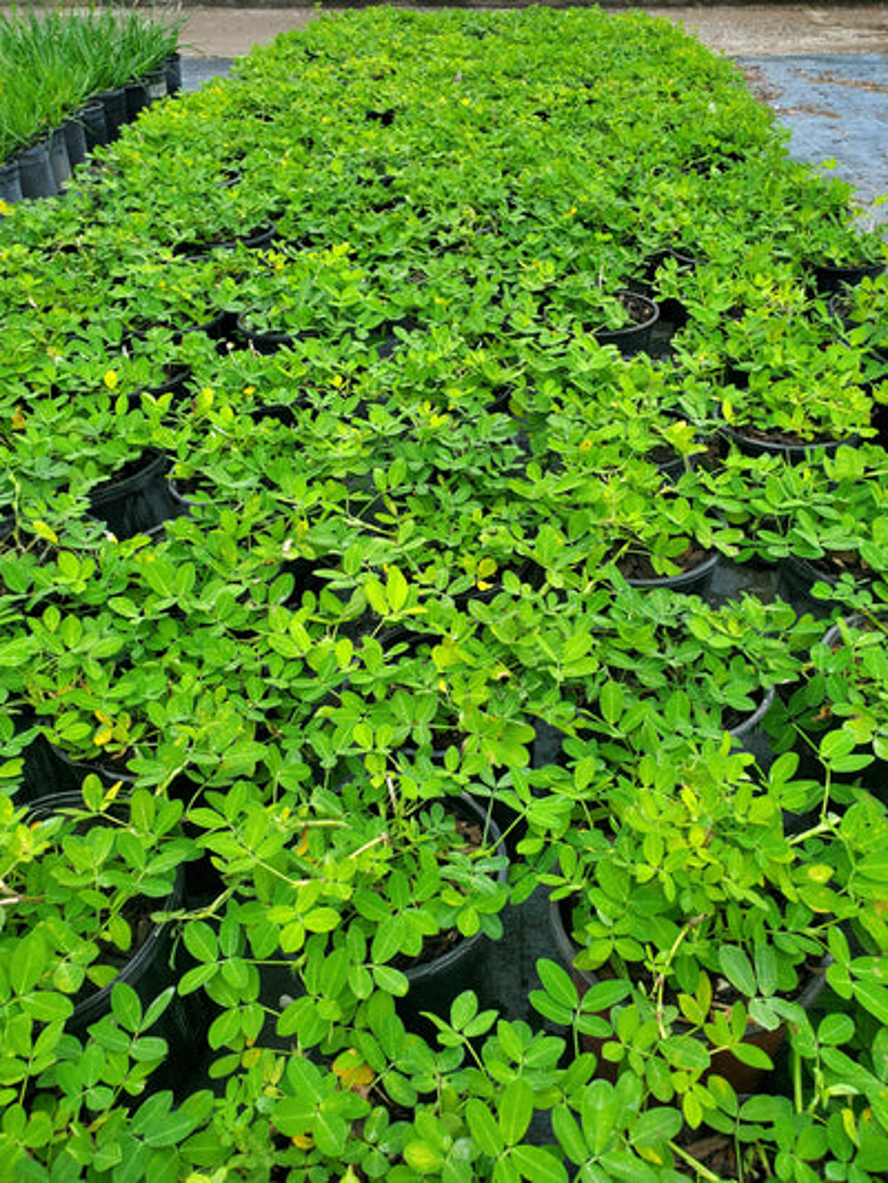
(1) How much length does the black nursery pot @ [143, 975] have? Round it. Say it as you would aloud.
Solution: Eighteen centimetres
